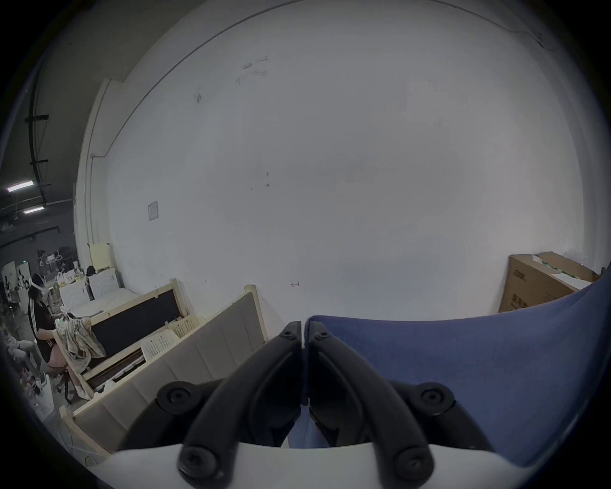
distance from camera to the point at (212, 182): 102cm
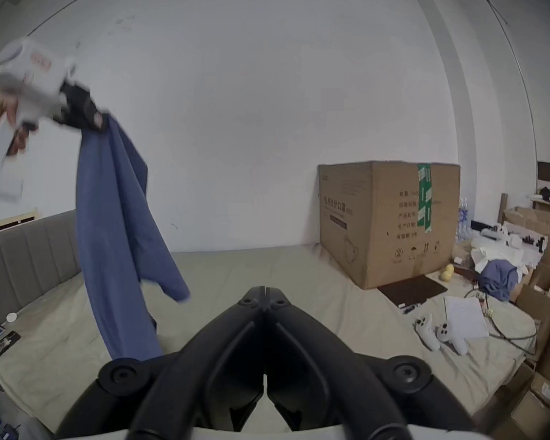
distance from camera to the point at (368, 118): 116cm
